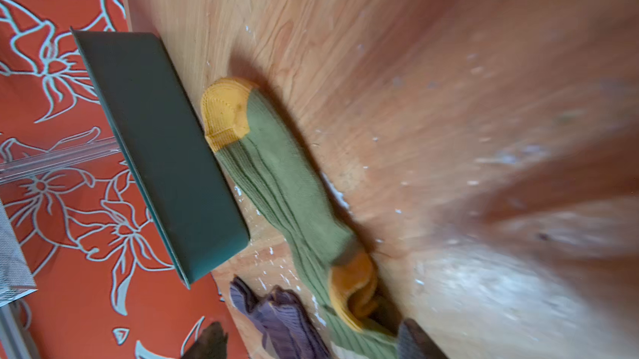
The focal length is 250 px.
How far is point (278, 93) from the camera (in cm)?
16.7
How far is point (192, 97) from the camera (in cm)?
31.0
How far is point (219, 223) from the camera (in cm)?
29.9
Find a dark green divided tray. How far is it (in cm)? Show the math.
Location: (141, 95)
Edges: (112, 32), (218, 264)
Apparent size = √((218 − 112)² + (264 − 32)²) = 255 px
Real size ≈ 27.9 cm
Distance from the camera = focal length × real size ÷ apparent size = 250 × 27.9 ÷ 255 = 27.4 cm
